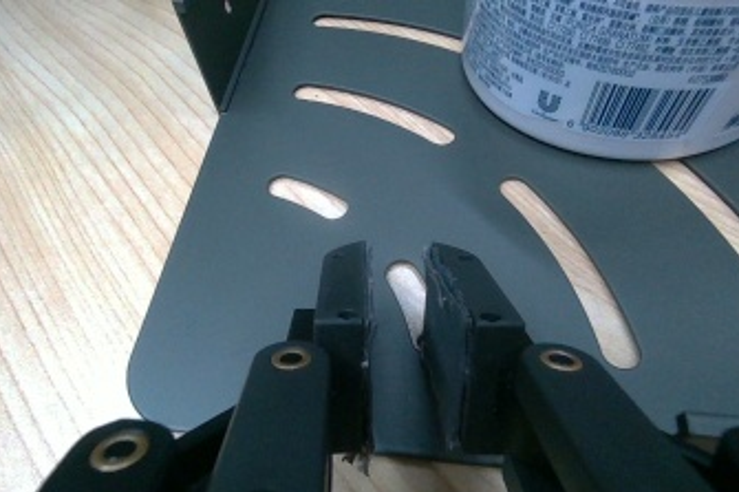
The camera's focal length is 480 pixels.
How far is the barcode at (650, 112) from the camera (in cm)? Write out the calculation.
Real size ≈ 2.6 cm
Endpoints: (586, 108), (698, 115)
Apparent size = √((698 - 586)² + (115 - 108)²) = 112 px
Distance = focal length · real size / apparent size = 480 · 2.6 / 112 = 11.1 cm
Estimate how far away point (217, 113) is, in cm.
15.9
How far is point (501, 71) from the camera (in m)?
0.130
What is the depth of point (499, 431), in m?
0.074
